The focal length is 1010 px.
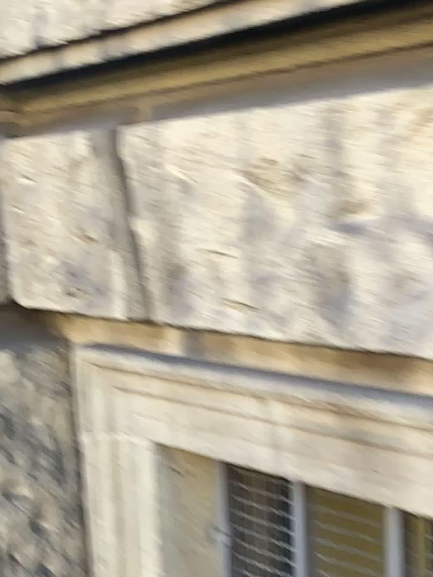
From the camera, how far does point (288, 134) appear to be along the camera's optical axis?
105 centimetres

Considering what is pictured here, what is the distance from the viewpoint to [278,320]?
108 cm

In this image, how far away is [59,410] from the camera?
1571mm

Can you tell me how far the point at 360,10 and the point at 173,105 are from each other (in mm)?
311

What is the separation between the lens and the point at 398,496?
1078 mm

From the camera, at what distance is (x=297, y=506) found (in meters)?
1.35

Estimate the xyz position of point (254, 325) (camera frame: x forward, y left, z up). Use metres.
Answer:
(1.12, -0.04, -0.04)

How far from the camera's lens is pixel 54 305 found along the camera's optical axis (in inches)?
58.4

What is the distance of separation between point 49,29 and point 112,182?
0.67ft

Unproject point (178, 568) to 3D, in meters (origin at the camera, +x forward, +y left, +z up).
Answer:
(1.53, 0.06, -0.43)

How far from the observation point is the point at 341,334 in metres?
1.00

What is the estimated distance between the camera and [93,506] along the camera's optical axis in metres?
1.54

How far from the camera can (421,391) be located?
3.27 feet

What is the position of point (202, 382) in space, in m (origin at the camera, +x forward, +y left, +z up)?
(1.30, 0.02, -0.12)
